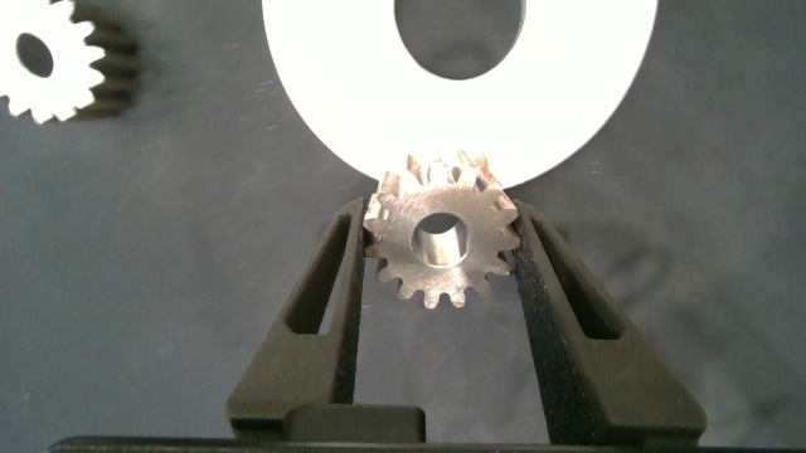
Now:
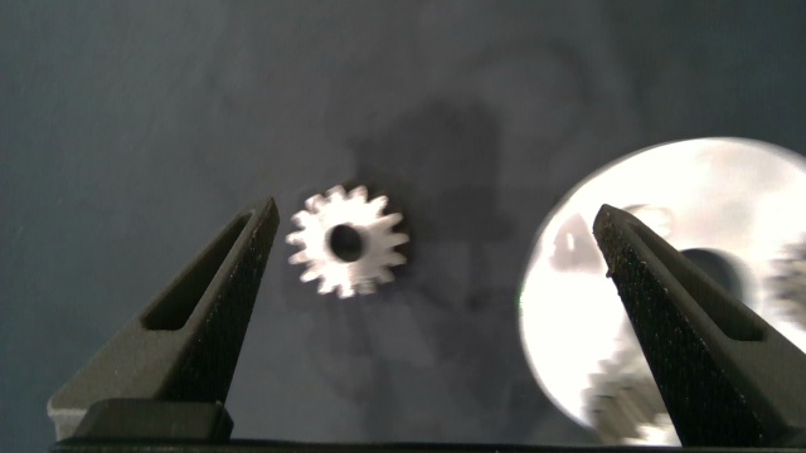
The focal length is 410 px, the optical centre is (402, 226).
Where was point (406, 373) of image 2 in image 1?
[216, 204]
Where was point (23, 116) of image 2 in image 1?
out of view
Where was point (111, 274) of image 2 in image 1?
out of view
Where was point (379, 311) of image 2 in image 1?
[157, 145]
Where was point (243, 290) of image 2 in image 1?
on the gripper
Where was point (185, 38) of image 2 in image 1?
out of view
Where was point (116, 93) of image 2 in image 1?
out of view
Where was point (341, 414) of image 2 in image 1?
[177, 272]
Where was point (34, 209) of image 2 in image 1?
out of view
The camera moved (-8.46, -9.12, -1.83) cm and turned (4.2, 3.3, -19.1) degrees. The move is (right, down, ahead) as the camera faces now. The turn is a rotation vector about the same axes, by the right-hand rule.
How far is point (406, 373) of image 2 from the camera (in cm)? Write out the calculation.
Match in image 1: (216, 204)
Lens distortion: small
With the camera's turn undone = (216, 204) rotated by (-4.2, -3.3, 19.1) degrees = (202, 169)
Disparity in x = 202 - 406 = -204 px
Pixels from centre = 202 - 402 = -200 px
Depth = (focal length × move right - pixels from centre × move ahead) / disparity = (410 × (-8.46) - (-200) × (-1.83)) / (-204) = (-3468.6 - 366) / (-204) = -3834.6 / (-204) = 18.8 cm
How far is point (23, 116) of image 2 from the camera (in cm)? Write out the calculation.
Match in image 1: out of view, so can't triangulate
Depth by eye ≈ 16.7 cm
